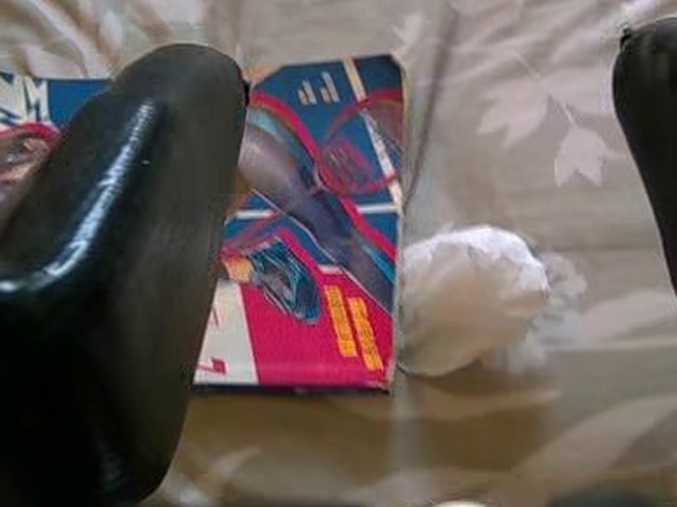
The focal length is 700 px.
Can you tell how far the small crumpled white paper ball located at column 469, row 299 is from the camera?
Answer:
Roughly 280 millimetres
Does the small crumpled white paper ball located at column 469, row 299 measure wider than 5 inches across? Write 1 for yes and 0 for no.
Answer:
0
